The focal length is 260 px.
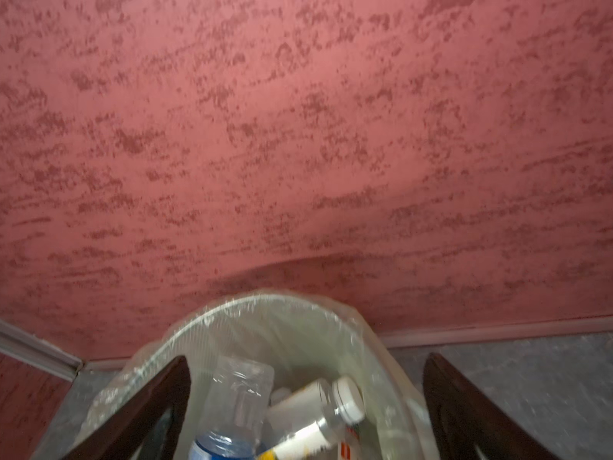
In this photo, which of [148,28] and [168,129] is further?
[168,129]

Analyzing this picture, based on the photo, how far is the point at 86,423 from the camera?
230 millimetres

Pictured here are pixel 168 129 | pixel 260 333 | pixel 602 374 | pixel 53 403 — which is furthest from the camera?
pixel 53 403

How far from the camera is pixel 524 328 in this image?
1.433 feet

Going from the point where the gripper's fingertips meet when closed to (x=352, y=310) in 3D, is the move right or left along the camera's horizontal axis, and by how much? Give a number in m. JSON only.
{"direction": "right", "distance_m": 0.042}

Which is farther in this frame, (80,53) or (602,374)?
(602,374)

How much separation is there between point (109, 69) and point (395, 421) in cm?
31.3

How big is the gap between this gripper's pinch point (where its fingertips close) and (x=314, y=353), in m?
0.21

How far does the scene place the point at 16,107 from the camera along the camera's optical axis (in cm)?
21.8

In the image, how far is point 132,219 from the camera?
12.06 inches

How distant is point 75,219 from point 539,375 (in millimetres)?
667

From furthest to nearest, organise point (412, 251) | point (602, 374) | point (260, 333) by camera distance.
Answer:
point (602, 374), point (412, 251), point (260, 333)

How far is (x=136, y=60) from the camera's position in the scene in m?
0.19

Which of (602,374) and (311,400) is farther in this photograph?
(602,374)

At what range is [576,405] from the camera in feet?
1.19

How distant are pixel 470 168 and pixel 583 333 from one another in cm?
37.9

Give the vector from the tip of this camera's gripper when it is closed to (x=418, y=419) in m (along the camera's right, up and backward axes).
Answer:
(0.073, -0.063, -0.071)

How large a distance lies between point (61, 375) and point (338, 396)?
742 millimetres

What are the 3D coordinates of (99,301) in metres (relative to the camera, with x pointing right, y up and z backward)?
(-0.362, -0.116, -0.448)

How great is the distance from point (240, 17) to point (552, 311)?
574 mm

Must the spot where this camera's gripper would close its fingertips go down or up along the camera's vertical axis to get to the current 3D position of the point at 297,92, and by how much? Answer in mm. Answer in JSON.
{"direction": "up", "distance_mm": 151}

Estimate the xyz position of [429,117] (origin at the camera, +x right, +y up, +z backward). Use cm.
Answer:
(10.4, 8.9, -21.7)

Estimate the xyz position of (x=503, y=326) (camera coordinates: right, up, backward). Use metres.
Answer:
(0.334, -0.153, -0.447)

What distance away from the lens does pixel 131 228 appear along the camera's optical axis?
318 mm

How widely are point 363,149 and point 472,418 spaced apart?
0.669ft

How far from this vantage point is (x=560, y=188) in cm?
26.6

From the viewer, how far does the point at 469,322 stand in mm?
452
